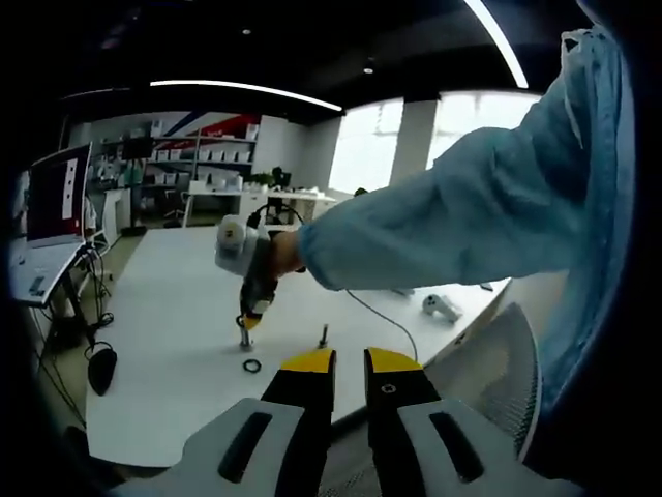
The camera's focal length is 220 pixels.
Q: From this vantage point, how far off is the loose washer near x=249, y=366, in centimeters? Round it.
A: Approximately 35 cm.
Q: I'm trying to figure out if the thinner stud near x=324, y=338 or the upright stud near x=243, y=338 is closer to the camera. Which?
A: The upright stud.
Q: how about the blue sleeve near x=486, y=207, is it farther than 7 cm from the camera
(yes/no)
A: Yes.
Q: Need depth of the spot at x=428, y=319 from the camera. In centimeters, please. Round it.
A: Approximately 62 cm.
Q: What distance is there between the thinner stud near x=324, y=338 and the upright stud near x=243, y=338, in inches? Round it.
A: Approximately 7 in.
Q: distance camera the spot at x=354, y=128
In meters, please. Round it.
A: Approximately 3.97 m.
